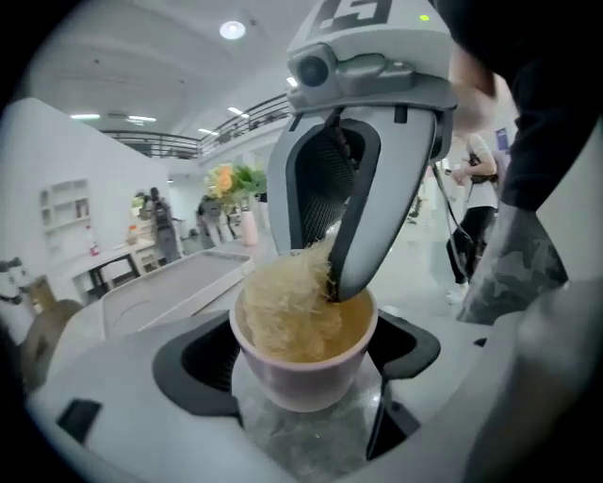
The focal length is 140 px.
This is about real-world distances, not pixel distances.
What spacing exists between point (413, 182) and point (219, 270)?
0.367 m

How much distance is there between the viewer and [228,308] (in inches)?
7.72

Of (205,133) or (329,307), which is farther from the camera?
(205,133)

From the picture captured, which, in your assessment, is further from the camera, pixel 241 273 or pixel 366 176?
pixel 241 273

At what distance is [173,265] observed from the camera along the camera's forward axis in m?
0.312

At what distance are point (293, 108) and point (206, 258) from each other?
0.424 meters

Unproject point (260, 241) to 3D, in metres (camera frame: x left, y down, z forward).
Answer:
(0.172, 0.003, 0.567)

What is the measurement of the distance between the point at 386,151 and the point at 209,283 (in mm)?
329

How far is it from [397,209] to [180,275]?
0.416m

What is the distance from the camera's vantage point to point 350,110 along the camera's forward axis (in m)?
0.073

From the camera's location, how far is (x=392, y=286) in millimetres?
221

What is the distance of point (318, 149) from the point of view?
3.77 inches

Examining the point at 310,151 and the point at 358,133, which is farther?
the point at 310,151

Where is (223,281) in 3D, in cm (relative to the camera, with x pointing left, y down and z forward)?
(14.3, 7.5, 23.4)

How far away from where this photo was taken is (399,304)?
0.583 ft

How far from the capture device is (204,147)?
3.846 m

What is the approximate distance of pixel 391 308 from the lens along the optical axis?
0.568 ft
